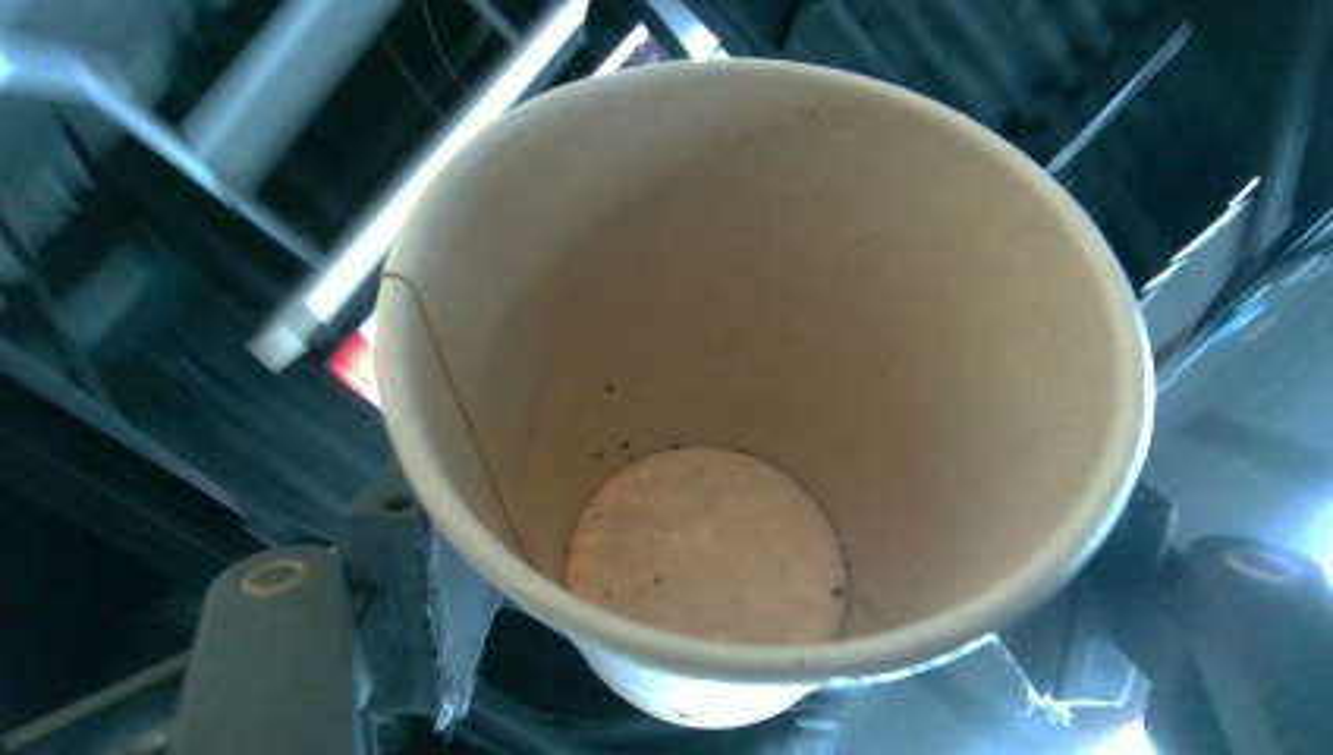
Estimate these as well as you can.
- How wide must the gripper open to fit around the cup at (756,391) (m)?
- 0.069 meters
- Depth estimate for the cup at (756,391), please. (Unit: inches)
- 5.4 inches
